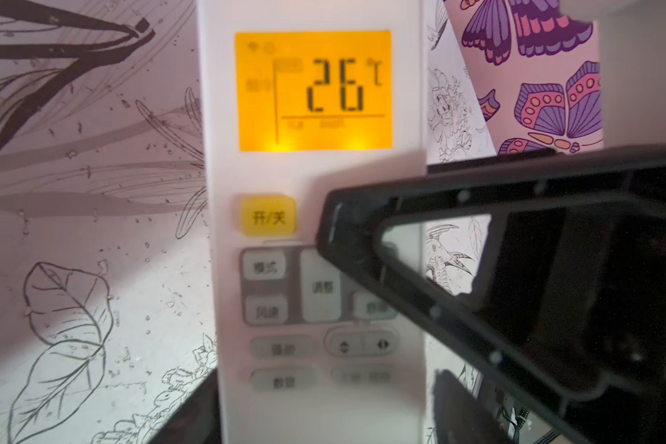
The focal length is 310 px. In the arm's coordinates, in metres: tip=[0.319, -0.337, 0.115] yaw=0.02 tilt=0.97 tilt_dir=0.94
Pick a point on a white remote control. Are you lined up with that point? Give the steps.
White remote control: pixel (313, 88)
Where the gripper would land if lowered straight down: (328, 390)
Offset right in the image ~ -0.032 m
Offset up in the image ~ 0.068 m
Image right, in the arm's axes = (cos(yaw), sin(yaw)) = (cos(0.02), sin(0.02)) = (1.000, 0.020)
Image up, in the arm's axes = (-sin(yaw), cos(yaw)) = (-0.020, 1.000)
Move = offset right * image right + offset up * image up = -0.032 * (1.000, 0.020) + 0.068 * (-0.020, 1.000) = (-0.033, 0.067) m
New position = tip + move = (0.319, -0.337) + (-0.033, 0.067) = (0.286, -0.270) m
Distance to move = sqrt((-0.033)**2 + 0.067**2) = 0.075 m
Lined up (within 0.02 m)? 0.075 >= 0.02, so no
